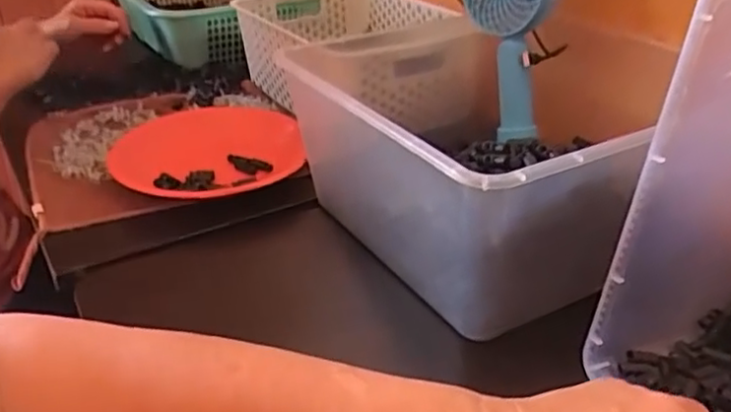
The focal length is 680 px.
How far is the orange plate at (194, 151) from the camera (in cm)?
69.2
